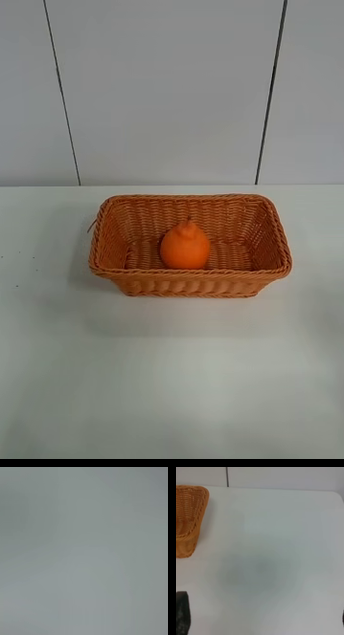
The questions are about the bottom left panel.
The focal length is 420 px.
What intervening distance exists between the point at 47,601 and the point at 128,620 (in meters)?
0.067

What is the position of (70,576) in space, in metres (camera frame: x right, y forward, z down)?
(-0.012, 0.358, 0.021)

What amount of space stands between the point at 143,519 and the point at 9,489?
5.10 inches

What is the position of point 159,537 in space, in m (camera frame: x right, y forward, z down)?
(0.066, 0.373, -0.012)

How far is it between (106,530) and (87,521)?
0.019 metres

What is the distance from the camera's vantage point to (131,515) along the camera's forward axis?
38.2 centimetres

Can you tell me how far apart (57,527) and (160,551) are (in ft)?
0.303

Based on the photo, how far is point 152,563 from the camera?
0.363 metres

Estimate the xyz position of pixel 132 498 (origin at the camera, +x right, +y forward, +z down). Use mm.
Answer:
(45, 389, -48)

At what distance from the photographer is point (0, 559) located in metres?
0.366

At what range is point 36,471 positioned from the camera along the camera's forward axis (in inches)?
15.89

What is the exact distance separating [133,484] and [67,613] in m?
0.137

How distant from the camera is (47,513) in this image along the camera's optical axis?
0.384 meters

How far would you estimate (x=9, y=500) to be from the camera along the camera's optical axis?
391 millimetres

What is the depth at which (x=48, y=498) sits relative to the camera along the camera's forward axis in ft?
1.281

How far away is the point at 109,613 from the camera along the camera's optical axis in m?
0.345

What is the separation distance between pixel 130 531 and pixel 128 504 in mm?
28

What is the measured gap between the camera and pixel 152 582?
0.356 meters
